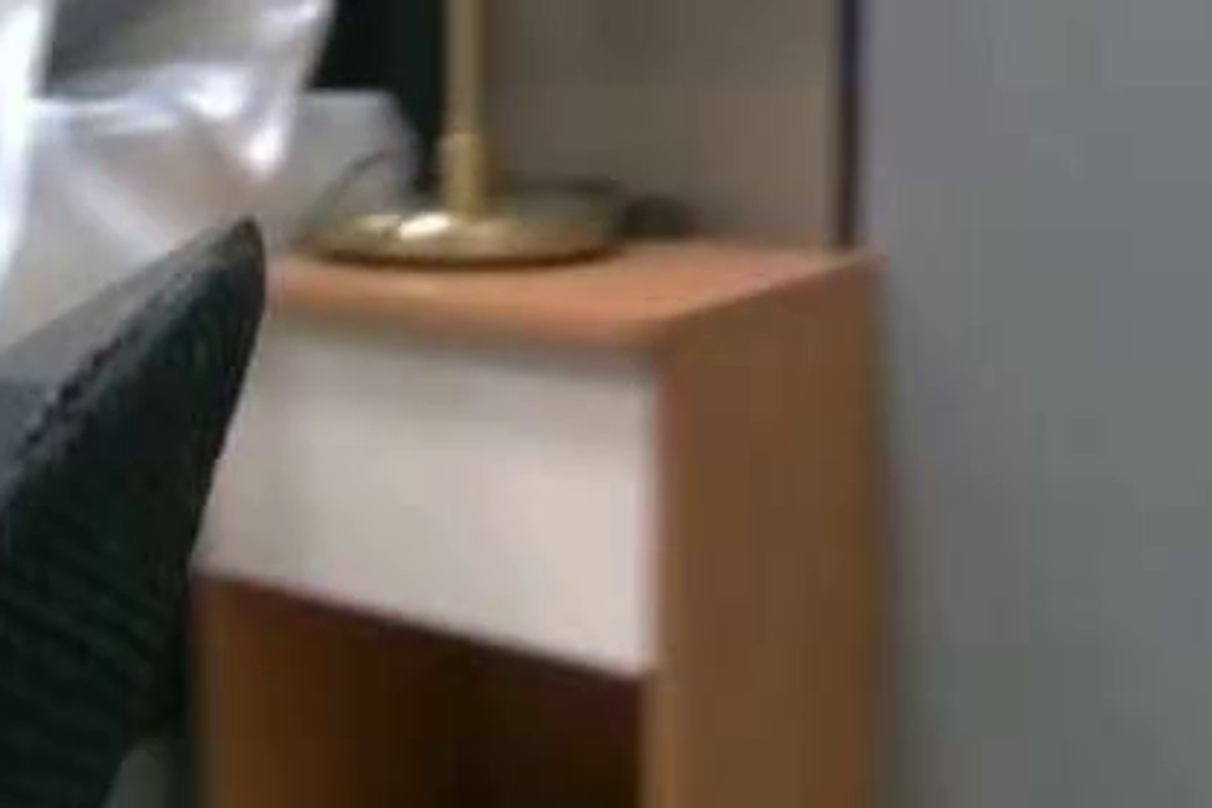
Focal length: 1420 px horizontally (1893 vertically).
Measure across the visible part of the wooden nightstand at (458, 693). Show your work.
True size ~ 47.3 cm
Edges: (200, 687), (874, 703)
Size in pixels = sqrt((874 - 200)**2 + (703 - 687)**2) = 674 px
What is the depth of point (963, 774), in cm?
106.7
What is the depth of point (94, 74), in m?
0.934
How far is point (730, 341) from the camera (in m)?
0.852
